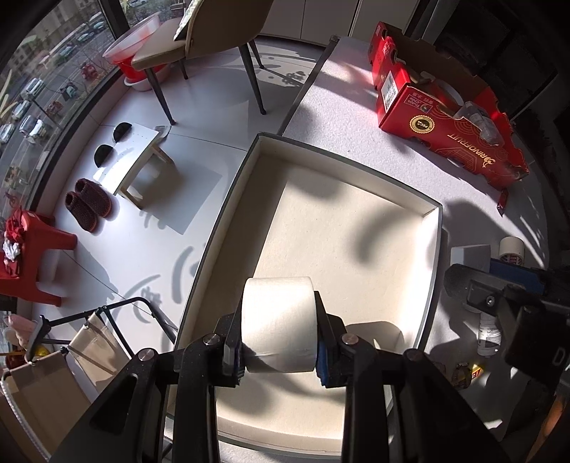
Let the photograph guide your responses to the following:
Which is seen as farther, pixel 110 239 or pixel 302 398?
pixel 110 239

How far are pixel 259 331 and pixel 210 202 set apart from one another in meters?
0.751

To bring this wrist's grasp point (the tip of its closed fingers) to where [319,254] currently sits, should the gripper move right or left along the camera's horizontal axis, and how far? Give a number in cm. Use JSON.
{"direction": "right", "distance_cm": 3.7}

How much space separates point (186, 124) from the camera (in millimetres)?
842

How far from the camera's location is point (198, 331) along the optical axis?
18.2 cm

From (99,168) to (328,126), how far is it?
831 millimetres

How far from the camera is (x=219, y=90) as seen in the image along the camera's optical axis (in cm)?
89.2

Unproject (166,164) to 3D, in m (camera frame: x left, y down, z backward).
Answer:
(0.477, -0.334, -0.797)

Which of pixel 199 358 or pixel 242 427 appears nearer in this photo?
pixel 199 358

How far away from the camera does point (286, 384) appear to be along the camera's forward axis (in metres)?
0.176

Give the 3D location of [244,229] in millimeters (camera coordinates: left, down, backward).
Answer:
(32, -13, -203)

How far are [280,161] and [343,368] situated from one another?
202 millimetres

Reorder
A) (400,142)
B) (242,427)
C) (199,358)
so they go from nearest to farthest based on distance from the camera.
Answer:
(199,358) < (242,427) < (400,142)

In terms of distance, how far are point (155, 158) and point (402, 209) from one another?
960 millimetres

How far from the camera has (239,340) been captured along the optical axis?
78mm

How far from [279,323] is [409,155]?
0.279m

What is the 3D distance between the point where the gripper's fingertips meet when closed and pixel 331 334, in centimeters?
5.5

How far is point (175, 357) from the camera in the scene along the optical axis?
0.231 feet

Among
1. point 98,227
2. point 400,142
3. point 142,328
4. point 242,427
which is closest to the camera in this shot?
point 242,427

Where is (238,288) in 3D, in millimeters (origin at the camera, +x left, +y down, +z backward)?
(37, 41, -192)

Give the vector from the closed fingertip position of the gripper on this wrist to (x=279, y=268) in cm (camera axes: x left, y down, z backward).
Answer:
(0.0, -1.2, -6.6)

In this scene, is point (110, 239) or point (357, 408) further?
point (110, 239)

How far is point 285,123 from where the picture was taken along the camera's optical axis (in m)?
0.238

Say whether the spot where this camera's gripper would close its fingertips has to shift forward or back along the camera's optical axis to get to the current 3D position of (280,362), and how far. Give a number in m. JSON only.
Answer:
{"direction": "back", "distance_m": 0.052}

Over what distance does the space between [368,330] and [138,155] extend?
0.804m

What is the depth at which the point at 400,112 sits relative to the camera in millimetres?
201

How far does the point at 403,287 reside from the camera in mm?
200
